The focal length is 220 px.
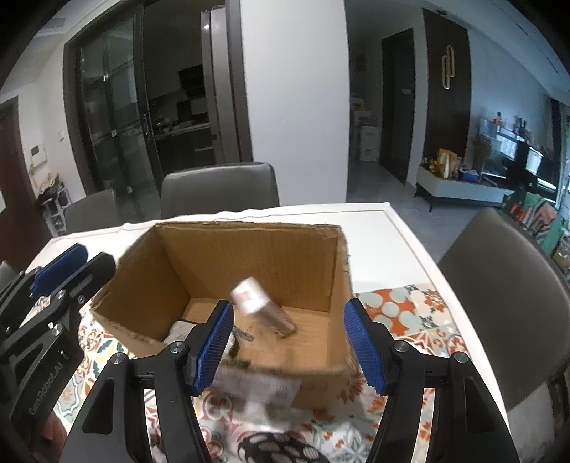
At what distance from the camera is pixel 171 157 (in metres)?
2.87

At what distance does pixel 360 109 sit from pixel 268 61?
273.0cm

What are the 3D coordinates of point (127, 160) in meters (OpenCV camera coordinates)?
(-1.235, -0.651, 1.253)

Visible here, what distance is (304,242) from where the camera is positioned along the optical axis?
0.22m

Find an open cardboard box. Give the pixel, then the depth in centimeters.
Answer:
[249, 249], 23.9 centimeters

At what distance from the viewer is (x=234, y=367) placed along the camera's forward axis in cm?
10.9

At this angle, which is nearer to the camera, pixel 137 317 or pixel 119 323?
pixel 119 323

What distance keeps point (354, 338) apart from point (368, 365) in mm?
20

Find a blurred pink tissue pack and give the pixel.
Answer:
(251, 296)

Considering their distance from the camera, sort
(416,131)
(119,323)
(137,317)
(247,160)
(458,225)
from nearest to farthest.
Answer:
1. (119,323)
2. (137,317)
3. (247,160)
4. (458,225)
5. (416,131)

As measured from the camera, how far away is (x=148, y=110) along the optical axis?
40.96 inches

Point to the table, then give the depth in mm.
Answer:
(385, 232), 450 mm

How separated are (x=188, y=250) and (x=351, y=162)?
3283 mm

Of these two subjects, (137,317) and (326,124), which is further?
(326,124)

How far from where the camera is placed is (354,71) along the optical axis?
102.72 inches

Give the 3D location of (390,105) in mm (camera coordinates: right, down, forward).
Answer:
(1441, -1967, 2393)

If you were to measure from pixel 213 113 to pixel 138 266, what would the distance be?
1.43 metres

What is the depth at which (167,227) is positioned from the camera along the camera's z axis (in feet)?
0.78

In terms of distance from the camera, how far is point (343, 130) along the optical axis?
1133mm

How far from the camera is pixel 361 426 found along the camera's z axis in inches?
6.68
